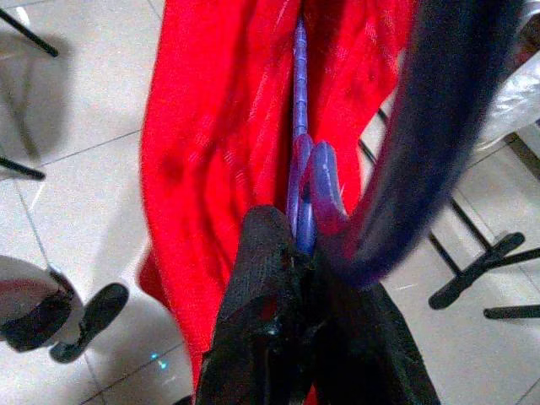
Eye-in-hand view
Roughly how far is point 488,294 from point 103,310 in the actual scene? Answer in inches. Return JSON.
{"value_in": 36.4}

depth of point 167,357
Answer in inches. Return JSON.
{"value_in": 27.7}

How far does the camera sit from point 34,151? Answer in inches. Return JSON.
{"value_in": 30.7}

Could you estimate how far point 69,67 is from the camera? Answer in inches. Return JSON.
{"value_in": 34.4}

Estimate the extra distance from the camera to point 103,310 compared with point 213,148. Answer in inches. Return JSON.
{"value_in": 21.2}

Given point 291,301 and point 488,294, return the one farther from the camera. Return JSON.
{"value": "point 488,294"}

